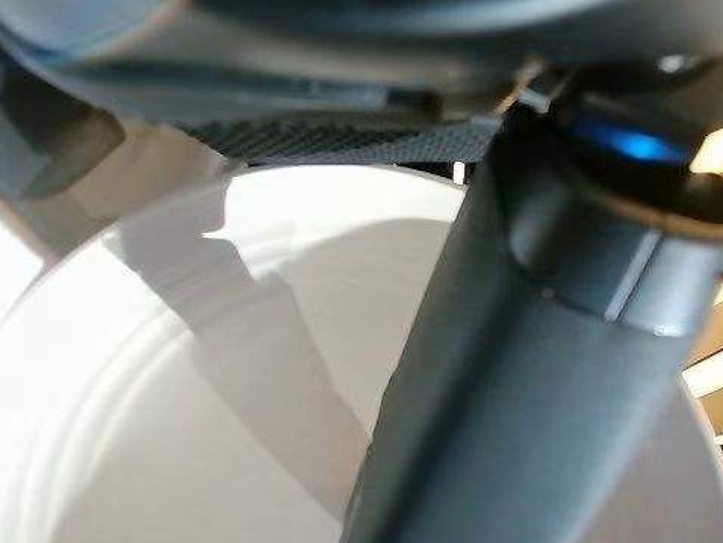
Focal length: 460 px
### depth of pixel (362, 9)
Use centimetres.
4.4 cm or so.

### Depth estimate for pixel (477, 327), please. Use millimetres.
Roughly 50 mm.

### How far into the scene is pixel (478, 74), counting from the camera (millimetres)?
Roughly 51 mm.

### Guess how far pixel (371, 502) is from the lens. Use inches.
It's about 2.6 in away.

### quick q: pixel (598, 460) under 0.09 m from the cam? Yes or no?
yes

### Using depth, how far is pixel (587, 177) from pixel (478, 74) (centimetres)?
My estimate is 1.7 cm.

